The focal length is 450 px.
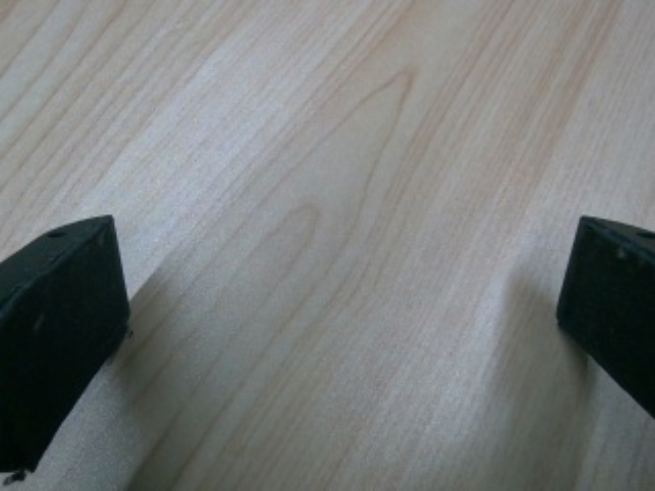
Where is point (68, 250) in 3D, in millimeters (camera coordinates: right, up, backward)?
(-38, -1, -64)

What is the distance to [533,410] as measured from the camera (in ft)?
0.29

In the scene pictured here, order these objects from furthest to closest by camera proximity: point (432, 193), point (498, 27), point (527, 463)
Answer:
point (498, 27)
point (432, 193)
point (527, 463)

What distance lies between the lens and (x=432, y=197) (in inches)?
4.22

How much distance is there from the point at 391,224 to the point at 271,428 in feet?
0.17

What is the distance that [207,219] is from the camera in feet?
0.34

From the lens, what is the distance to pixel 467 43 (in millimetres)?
126

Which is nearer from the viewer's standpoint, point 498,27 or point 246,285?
point 246,285

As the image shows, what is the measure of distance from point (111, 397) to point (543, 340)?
9.0 centimetres

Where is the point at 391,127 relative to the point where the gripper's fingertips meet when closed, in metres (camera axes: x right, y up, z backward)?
(0.011, 0.032, -0.002)

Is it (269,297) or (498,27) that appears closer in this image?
(269,297)

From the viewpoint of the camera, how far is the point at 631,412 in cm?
9.1

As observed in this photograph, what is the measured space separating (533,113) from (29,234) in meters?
0.13

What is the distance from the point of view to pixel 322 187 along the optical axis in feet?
0.35

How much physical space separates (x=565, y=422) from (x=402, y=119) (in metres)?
0.08

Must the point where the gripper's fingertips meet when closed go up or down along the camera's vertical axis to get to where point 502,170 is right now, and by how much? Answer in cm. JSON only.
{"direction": "up", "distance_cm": 2.0}

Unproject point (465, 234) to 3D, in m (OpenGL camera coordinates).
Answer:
(0.032, 0.003, -0.104)

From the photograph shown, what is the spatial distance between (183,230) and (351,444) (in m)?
0.06

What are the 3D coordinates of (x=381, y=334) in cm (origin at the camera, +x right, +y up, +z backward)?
(1.1, -1.9, -9.4)

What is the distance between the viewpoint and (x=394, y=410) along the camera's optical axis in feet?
0.29

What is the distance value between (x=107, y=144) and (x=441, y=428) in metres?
0.10

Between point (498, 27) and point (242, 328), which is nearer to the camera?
point (242, 328)

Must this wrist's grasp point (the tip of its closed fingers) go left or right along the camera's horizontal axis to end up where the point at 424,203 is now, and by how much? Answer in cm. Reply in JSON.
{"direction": "right", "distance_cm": 1.7}

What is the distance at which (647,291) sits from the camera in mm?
65

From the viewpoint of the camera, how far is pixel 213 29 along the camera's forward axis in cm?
12.4

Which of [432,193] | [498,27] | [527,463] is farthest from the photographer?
[498,27]

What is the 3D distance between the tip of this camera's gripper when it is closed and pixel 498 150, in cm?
4.5
